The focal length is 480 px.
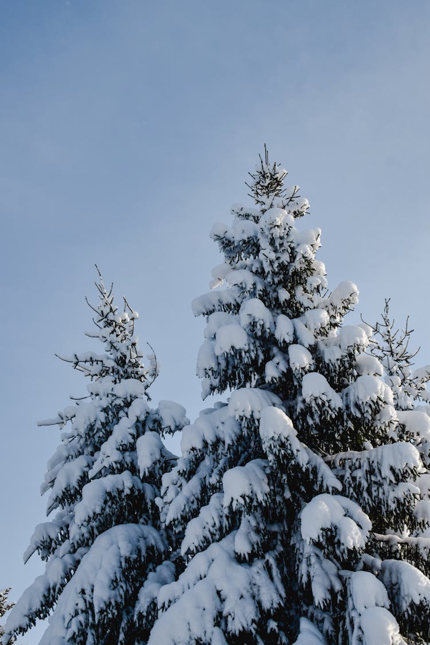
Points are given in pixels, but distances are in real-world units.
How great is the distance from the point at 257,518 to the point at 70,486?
5745 mm

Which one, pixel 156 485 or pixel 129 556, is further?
pixel 156 485

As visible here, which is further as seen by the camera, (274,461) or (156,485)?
(156,485)

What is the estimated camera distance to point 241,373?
939 centimetres

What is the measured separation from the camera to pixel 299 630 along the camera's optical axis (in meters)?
6.74

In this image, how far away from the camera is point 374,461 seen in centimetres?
734

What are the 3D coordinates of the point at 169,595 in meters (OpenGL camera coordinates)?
(-0.71, -4.26, -7.46)

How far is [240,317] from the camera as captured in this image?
879 centimetres

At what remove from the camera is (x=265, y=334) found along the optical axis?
903cm

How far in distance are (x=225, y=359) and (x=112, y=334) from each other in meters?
5.95

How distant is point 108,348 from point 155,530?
5295 mm

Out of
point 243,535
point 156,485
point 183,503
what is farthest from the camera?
point 156,485

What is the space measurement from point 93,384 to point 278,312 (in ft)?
19.3

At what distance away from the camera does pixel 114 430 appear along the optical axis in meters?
11.7

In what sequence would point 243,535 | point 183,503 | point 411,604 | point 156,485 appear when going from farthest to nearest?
point 156,485 → point 183,503 → point 243,535 → point 411,604

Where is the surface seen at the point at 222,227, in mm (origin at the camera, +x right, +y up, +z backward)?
(156, 2061, -10430)

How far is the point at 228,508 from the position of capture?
770 cm

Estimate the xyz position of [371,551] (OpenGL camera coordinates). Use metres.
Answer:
(2.42, -3.54, -7.40)

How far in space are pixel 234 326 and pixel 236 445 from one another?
6.88ft

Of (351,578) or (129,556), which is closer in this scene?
(351,578)

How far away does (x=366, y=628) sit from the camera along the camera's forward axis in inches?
218

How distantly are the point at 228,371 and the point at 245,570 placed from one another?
3481 mm

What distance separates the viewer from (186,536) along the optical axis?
7.90 meters
